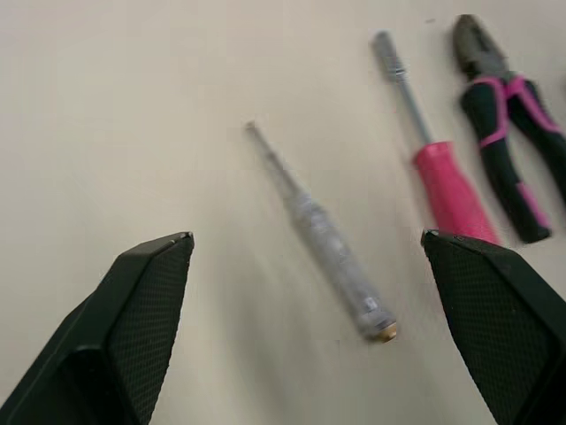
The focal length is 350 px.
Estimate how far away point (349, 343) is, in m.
0.154
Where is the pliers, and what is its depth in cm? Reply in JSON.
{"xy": [498, 95], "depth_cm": 19.9}
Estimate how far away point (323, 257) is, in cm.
16.9
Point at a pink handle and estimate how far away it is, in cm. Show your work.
Location: (458, 212)
Endpoints: (432, 209), (472, 190)
Size in the image = √((472 - 432)² + (209 - 190)²) = 44 px
True size ≈ 2.1 cm
Distance = focal length · true size / size in the image = 350 · 2.1 / 44 = 16.7 cm
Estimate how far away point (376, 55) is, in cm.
21.5
